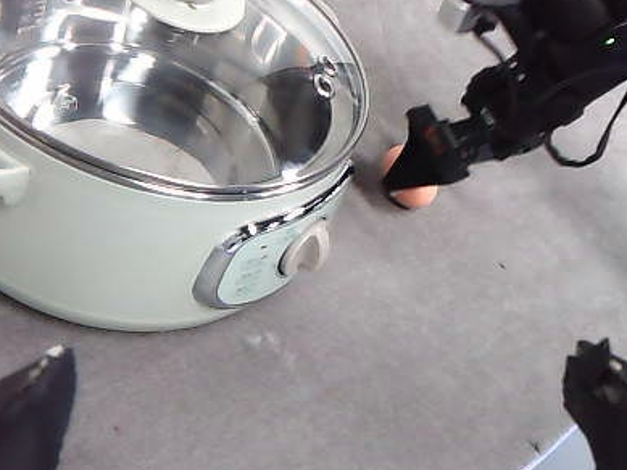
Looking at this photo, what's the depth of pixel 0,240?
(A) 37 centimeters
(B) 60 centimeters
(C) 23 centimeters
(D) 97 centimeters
A
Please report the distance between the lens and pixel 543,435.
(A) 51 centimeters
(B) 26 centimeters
A
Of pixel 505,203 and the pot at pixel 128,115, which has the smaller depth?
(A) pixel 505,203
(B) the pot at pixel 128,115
B
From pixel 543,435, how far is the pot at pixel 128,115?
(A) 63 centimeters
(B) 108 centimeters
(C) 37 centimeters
C
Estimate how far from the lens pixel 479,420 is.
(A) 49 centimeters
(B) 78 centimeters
A
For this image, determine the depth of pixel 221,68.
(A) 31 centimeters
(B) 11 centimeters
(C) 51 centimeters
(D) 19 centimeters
C
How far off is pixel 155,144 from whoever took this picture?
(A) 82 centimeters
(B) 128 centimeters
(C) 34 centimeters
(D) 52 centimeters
D
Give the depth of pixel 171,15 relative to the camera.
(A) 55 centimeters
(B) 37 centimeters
B
